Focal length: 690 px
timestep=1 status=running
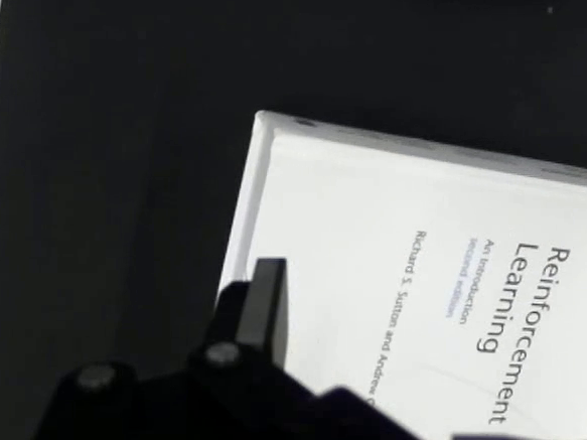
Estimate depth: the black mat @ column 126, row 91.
Approx. 285mm
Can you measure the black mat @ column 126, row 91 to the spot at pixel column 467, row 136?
Approx. 163mm
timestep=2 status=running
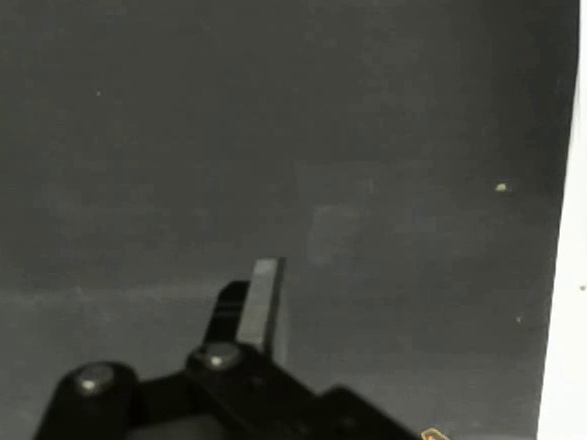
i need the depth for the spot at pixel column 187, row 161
Approx. 217mm
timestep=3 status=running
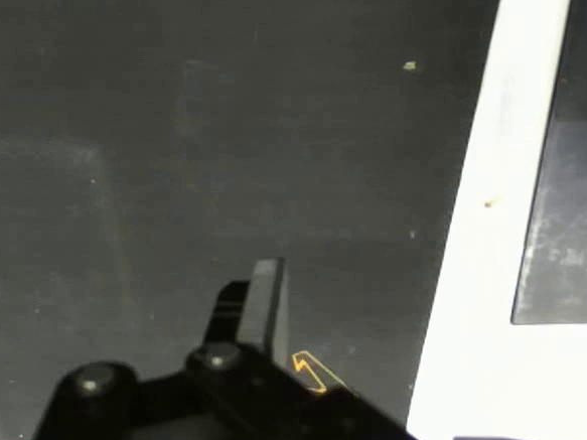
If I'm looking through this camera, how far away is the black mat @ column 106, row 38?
Approx. 182mm
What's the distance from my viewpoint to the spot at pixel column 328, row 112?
Approx. 192mm
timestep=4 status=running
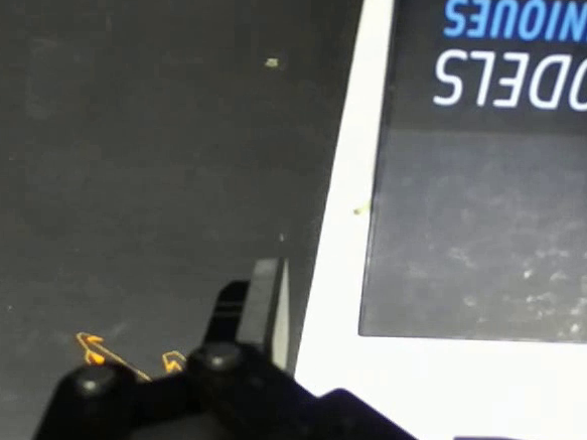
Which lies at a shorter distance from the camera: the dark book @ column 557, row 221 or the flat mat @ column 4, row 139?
The dark book
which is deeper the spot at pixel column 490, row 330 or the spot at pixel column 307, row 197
The spot at pixel column 307, row 197
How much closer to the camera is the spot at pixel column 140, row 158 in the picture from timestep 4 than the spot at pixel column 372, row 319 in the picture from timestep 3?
51mm
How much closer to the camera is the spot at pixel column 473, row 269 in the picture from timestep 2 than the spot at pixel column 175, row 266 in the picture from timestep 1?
84mm
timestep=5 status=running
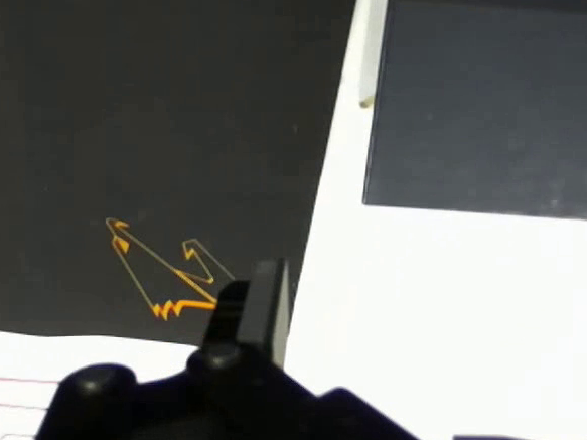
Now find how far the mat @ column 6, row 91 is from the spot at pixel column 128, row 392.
Approx. 162mm
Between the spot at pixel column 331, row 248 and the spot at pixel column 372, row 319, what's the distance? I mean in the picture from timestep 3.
Approx. 39mm
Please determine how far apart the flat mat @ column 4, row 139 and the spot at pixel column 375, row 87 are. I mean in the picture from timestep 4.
Approx. 104mm
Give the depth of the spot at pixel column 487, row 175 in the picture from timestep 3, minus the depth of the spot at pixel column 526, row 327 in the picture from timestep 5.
-114mm
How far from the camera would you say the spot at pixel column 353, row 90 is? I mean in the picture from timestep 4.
Approx. 182mm
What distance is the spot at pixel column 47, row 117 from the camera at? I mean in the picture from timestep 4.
Approx. 191mm
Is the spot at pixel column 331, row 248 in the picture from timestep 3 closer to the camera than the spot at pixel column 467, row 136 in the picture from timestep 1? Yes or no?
Yes
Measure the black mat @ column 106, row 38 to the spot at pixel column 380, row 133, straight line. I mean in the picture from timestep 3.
Approx. 78mm
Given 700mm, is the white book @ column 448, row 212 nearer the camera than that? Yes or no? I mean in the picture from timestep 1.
Yes
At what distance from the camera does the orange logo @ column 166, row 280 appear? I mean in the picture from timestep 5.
Approx. 300mm
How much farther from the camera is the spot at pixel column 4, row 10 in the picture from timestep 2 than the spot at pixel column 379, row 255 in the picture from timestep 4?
36mm
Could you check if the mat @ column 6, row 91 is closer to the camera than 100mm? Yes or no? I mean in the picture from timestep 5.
No
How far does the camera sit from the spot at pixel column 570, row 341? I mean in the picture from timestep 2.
Approx. 258mm
